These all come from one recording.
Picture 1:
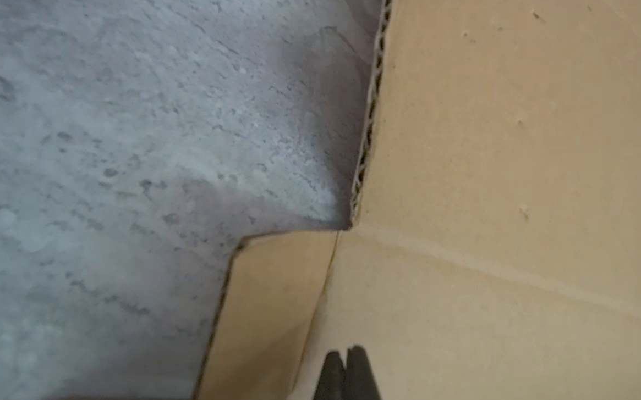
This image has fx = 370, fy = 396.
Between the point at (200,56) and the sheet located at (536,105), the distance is 0.138 meters.
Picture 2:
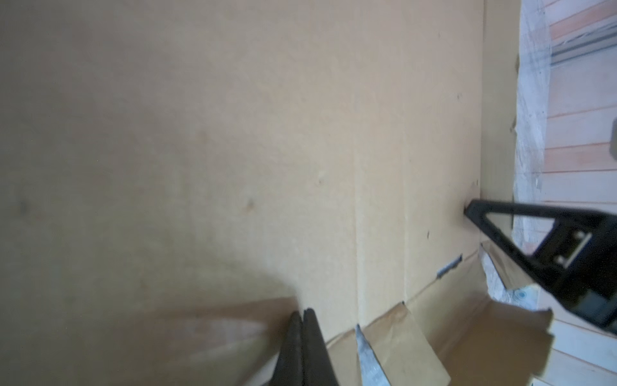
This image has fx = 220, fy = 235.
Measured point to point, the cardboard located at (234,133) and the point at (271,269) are 0.052 meters apart.
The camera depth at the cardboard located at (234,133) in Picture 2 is 0.078 meters.
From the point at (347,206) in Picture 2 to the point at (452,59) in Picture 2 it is 0.172 meters.
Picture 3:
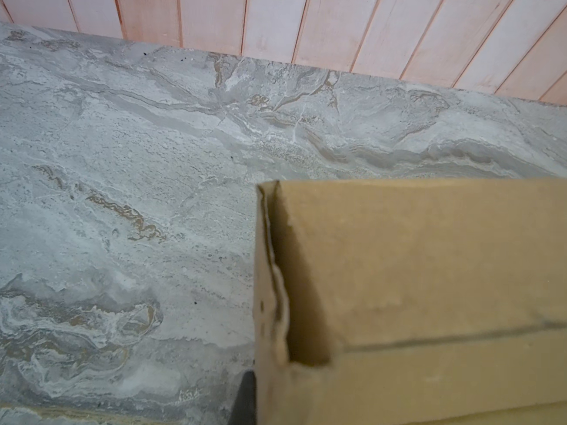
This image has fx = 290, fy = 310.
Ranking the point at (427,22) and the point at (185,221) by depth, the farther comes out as the point at (427,22).
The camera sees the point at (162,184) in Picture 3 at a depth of 0.243 meters.
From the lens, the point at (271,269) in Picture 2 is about 0.089 meters away.
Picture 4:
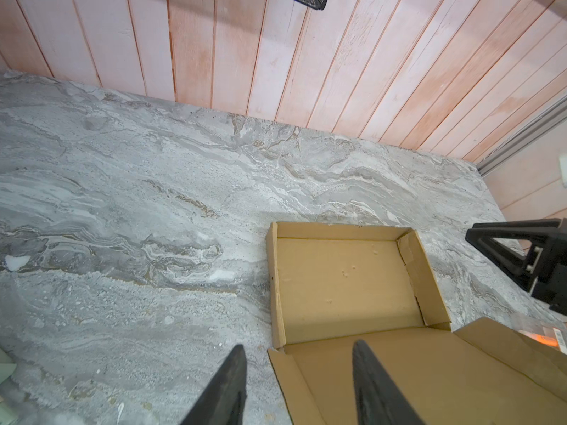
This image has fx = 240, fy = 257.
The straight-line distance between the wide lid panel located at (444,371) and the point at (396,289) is 0.172 meters.
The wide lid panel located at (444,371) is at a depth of 0.255 meters.
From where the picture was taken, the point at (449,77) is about 0.505 meters away.
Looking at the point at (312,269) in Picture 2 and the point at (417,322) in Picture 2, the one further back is the point at (417,322) in Picture 2.
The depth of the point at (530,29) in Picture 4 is 0.442 meters.
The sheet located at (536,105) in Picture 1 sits 0.154 meters from the camera.
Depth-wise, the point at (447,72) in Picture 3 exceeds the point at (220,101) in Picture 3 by 0.097 meters.
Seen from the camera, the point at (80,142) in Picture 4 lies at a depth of 0.389 meters.
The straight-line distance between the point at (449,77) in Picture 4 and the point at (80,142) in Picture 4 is 0.706 meters.
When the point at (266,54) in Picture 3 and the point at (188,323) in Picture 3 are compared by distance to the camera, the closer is the point at (188,323) in Picture 3.
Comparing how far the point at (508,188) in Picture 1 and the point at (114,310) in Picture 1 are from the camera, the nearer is the point at (114,310) in Picture 1.
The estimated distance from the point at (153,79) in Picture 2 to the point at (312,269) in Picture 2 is 0.089 meters.
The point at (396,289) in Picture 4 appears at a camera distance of 0.421 meters.
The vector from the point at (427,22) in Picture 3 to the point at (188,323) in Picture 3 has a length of 0.390 meters.
